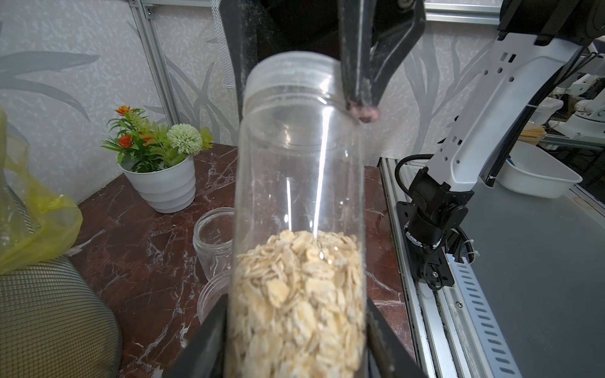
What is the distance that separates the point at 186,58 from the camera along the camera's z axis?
25.29 inches

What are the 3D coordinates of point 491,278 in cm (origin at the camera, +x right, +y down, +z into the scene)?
(35.8, 16.1, 39.9)

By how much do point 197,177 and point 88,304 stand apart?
0.37 metres

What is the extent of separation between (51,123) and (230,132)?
421 millimetres

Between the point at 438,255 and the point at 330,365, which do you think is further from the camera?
the point at 438,255

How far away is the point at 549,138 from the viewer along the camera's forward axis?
2.870 feet

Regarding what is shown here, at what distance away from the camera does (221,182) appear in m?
0.57

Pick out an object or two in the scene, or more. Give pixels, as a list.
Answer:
- clear lid (291,70)

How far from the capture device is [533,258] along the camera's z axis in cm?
43.8

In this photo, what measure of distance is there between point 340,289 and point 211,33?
28.88 inches

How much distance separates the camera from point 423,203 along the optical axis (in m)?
0.38

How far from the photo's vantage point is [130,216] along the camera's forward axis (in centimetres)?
46.3

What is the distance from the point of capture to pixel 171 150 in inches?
16.37

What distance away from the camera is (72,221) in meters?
0.21

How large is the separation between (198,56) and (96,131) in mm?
329

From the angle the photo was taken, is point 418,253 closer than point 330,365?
No

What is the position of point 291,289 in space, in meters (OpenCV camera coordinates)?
(-0.003, 0.028, 0.063)

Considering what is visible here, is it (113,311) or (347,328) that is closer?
(347,328)
